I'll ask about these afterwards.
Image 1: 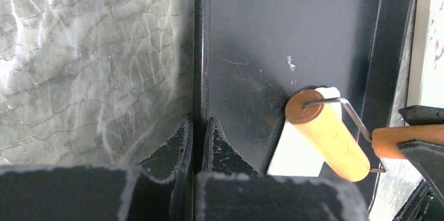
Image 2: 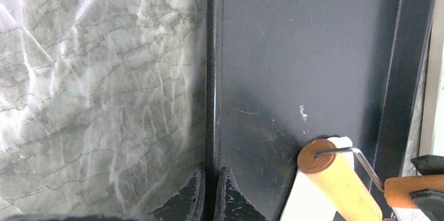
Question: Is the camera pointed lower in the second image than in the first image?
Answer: No.

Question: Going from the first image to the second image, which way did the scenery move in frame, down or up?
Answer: Down.

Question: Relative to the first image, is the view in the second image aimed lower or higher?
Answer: Higher.

